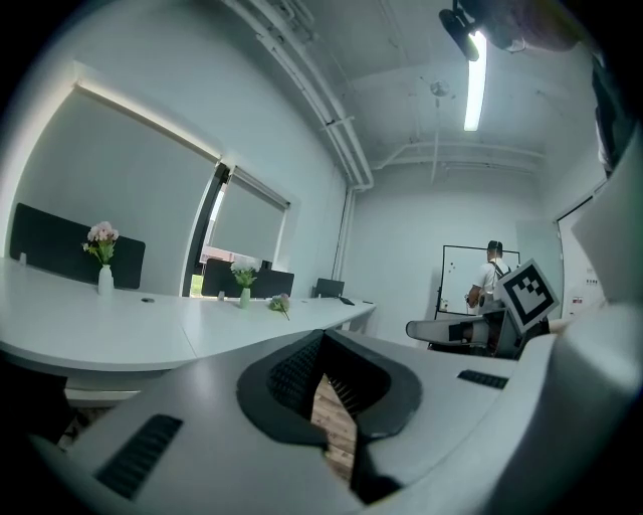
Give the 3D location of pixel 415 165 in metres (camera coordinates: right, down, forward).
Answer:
(1.776, -1.733, 2.336)

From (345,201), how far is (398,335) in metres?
2.35

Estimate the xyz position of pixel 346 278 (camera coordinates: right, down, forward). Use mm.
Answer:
(425, 358, 2555)

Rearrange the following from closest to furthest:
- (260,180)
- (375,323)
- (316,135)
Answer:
(260,180), (316,135), (375,323)

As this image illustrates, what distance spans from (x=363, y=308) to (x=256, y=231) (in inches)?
54.37

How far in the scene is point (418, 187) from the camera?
2255 millimetres

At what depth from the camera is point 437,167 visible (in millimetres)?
2139

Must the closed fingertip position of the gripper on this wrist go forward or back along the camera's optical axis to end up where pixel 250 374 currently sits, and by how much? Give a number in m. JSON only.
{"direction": "back", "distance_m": 0.058}

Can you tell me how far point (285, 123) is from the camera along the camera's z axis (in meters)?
1.20

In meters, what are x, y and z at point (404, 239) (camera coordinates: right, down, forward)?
(1.330, -0.277, 2.243)

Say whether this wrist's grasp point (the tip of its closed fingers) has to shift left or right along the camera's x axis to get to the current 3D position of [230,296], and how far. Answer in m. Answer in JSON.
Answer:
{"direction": "left", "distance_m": 0.606}

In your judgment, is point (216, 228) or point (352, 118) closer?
point (216, 228)

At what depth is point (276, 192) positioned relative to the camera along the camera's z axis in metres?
1.42

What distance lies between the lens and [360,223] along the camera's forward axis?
2615 millimetres

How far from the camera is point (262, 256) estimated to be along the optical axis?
140.8 cm

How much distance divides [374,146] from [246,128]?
2.42 meters

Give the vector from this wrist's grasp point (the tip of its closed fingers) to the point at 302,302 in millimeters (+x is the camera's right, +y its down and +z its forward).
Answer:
(-185, 382, 1313)

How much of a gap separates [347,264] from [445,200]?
2016 mm

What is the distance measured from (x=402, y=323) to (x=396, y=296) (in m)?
0.43

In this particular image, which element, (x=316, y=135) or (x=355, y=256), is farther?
(x=355, y=256)

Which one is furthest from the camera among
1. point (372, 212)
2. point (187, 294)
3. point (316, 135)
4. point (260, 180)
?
point (372, 212)

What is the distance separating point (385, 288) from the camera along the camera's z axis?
2258 millimetres

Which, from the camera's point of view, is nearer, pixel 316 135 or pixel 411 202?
pixel 316 135

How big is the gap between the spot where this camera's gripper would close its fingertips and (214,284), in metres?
0.96

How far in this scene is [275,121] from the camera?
3.583 ft

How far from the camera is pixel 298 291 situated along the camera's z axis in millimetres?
1643

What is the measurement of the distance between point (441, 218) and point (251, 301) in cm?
279.0
